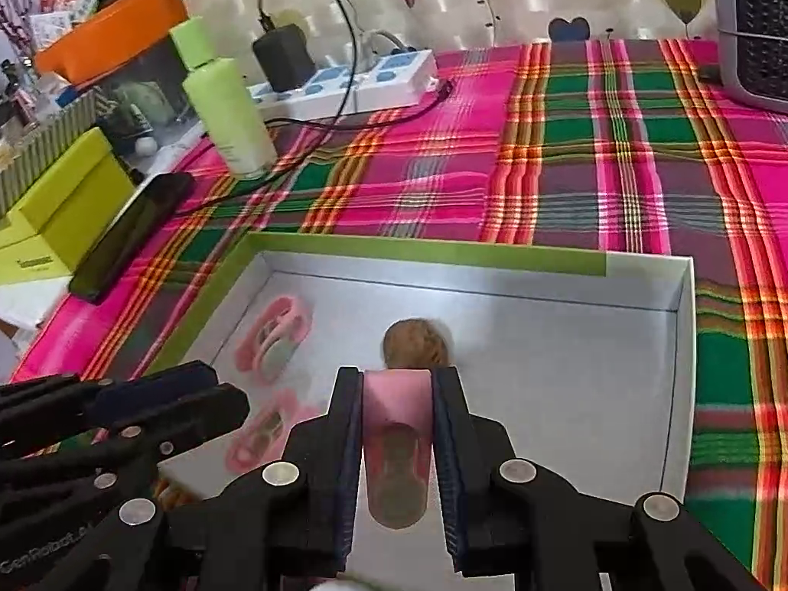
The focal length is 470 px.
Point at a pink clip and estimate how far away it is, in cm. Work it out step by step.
Position in the image: (281, 329)
Edge pixels: (251, 371), (300, 300)
Span in pixels = sqrt((300 - 251)**2 + (371 - 300)**2) = 86 px
Physical span ~ 4.5 cm
Depth = focal length * physical span / span in pixels = 470 * 4.5 / 86 = 24.6 cm
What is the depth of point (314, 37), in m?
0.566
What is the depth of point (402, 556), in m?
0.154
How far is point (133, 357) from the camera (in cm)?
28.9
